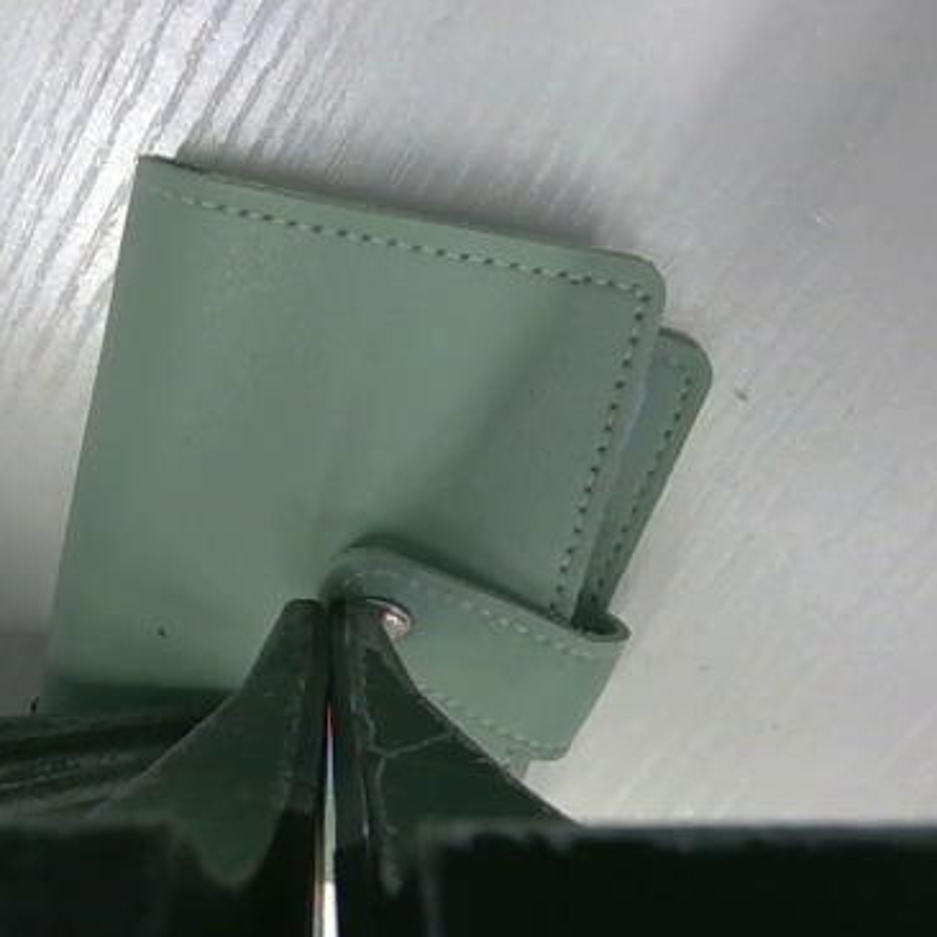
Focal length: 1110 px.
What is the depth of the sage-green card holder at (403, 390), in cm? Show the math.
Real size: about 8.2 cm
Edges: (88, 431), (635, 538)
Size in the image = sqrt((635 - 88)^2 + (538 - 431)^2) = 557 px
Depth = focal length * real size / size in the image = 1110 * 8.2 / 557 = 16.3 cm
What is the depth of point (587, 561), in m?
0.156
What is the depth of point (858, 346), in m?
0.150
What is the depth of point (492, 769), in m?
0.089
